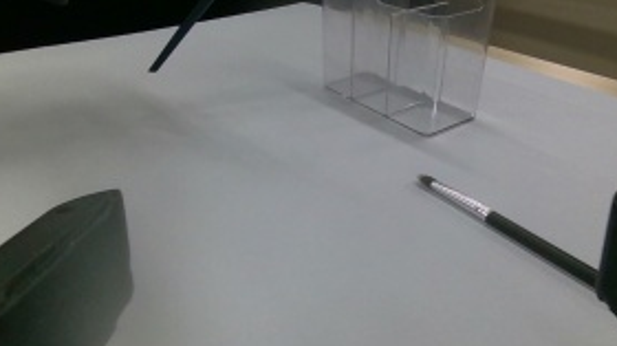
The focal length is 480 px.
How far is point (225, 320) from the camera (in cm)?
20.5
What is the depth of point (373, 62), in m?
0.361
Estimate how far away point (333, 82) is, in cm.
41.4
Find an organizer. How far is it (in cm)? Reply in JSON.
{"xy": [408, 14], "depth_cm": 31.6}
